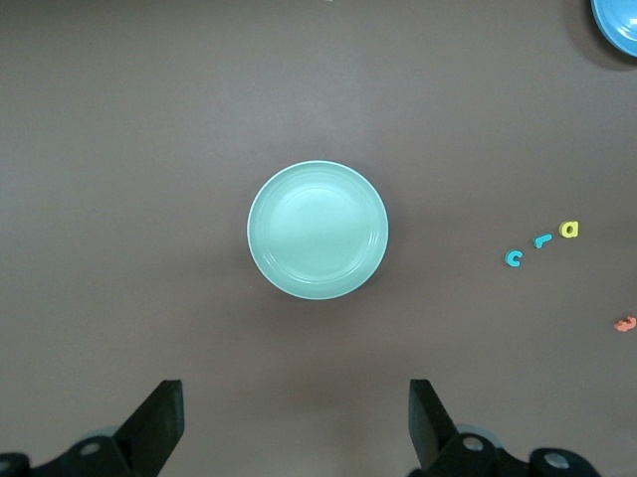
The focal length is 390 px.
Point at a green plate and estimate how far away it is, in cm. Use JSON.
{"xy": [318, 230], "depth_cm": 55.9}
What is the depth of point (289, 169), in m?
0.527
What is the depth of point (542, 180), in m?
0.565
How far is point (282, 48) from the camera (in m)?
0.518
